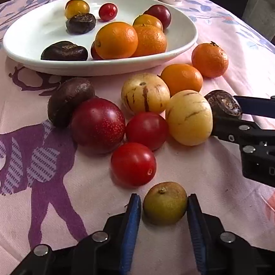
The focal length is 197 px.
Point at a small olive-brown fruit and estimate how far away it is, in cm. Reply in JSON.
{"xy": [164, 203], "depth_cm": 11.0}
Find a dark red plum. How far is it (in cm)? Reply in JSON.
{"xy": [97, 125], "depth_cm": 11.9}
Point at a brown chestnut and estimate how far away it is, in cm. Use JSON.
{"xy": [69, 100], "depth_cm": 11.8}
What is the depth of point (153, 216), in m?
0.11
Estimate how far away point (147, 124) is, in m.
0.13
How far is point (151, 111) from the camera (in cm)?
14.5
